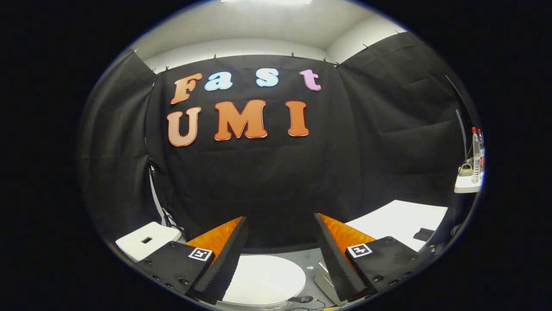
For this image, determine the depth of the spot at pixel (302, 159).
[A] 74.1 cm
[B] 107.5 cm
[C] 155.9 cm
B
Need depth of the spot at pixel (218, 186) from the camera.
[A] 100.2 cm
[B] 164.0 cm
A
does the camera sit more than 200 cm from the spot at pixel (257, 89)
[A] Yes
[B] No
B
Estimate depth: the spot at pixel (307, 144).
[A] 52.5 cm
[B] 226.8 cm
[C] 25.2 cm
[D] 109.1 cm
D
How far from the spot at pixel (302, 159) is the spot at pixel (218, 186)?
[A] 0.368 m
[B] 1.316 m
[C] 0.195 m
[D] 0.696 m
D
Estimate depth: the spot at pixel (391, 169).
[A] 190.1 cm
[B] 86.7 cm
B
